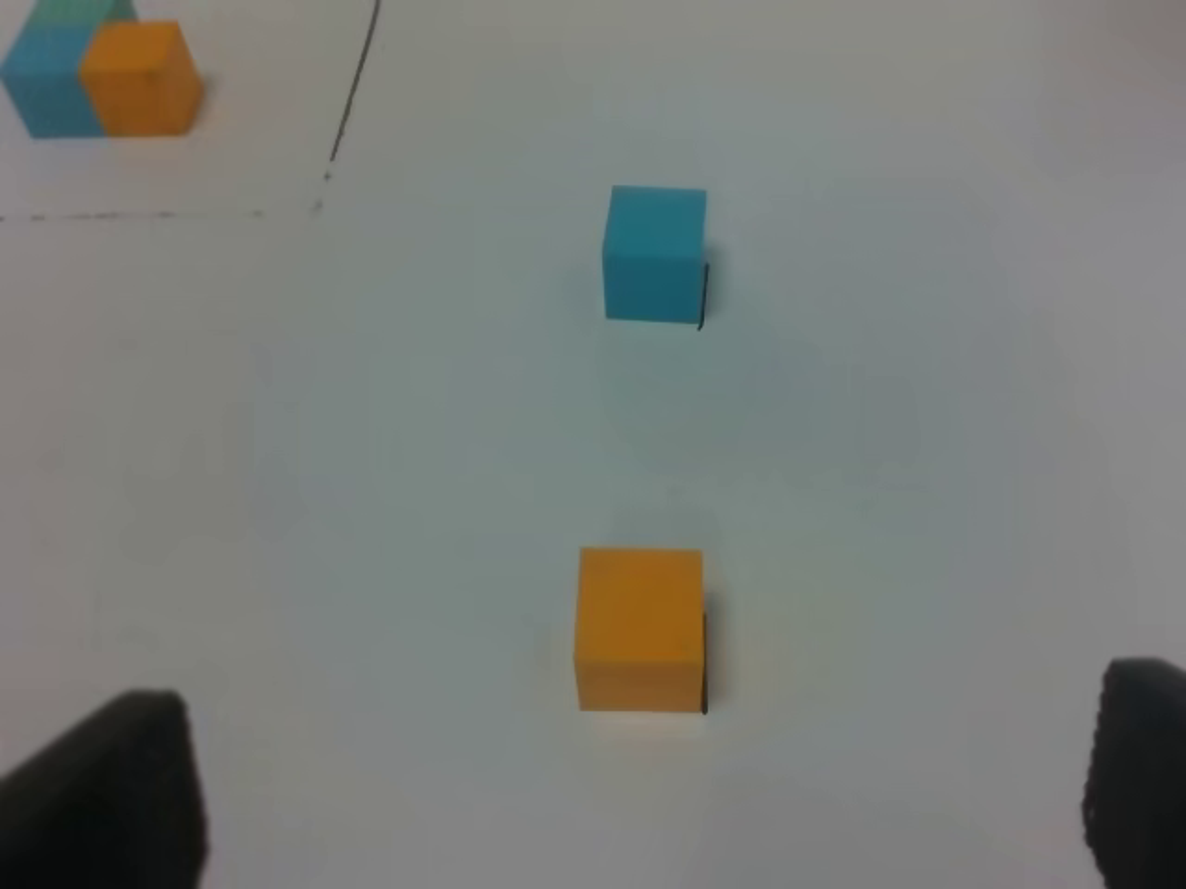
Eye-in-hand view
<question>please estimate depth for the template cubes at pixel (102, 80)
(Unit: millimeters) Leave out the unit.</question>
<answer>555</answer>
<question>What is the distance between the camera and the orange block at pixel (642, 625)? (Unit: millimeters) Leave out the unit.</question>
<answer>359</answer>
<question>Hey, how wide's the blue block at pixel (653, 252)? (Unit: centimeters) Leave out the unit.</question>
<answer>4.3</answer>
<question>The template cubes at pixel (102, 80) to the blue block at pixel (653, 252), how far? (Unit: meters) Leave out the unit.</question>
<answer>0.295</answer>
